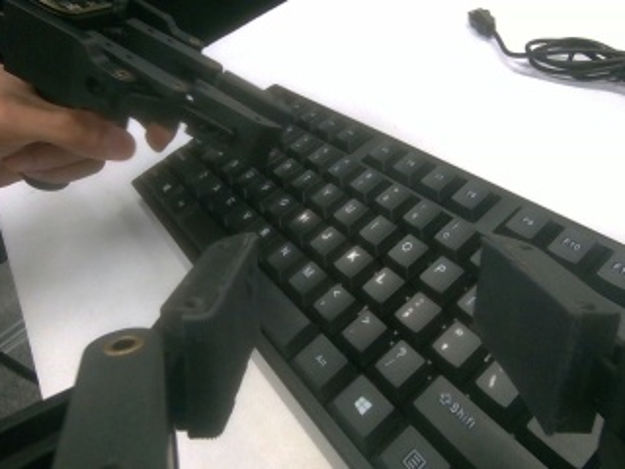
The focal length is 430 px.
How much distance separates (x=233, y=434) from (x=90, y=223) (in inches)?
7.82

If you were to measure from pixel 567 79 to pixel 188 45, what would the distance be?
0.752ft

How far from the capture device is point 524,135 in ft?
0.781

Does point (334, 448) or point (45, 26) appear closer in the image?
point (334, 448)

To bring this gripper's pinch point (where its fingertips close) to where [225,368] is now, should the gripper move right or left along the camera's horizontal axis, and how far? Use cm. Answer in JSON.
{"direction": "left", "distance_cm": 2.8}

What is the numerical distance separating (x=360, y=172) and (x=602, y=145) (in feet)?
0.422

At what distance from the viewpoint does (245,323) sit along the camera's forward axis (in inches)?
3.41

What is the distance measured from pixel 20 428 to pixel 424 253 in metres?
0.146

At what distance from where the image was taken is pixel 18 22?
0.171 meters

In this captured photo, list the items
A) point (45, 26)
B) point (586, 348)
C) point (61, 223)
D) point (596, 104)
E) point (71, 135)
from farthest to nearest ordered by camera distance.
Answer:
1. point (61, 223)
2. point (596, 104)
3. point (71, 135)
4. point (45, 26)
5. point (586, 348)

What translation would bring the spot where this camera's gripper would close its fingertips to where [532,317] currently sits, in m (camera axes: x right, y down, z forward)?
(0.027, 0.009, -0.035)

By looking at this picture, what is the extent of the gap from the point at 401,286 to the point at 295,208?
7.5 centimetres

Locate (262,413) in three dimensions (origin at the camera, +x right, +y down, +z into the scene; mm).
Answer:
(-20, 73, 174)

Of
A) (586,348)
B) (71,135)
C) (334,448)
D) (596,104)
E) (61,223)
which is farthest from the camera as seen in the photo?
(61,223)

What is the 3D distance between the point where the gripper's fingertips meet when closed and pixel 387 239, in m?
0.079

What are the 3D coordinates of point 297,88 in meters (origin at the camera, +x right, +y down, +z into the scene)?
(-0.012, -0.119, 0.348)

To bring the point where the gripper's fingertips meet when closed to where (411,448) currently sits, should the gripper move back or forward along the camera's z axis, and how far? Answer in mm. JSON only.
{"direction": "forward", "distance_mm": 19}

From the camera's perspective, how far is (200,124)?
194mm

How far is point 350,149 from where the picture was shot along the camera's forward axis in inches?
9.44

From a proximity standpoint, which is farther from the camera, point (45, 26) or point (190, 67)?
point (190, 67)

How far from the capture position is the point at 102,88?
7.04 inches

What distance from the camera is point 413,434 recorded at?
0.133 m

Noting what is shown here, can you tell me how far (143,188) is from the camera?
0.932 feet

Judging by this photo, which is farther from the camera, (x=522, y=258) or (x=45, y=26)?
(x=45, y=26)

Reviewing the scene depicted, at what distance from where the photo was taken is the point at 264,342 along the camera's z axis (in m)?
0.178

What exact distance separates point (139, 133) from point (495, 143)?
0.941 feet

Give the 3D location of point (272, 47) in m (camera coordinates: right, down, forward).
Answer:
(-0.039, -0.184, 0.419)
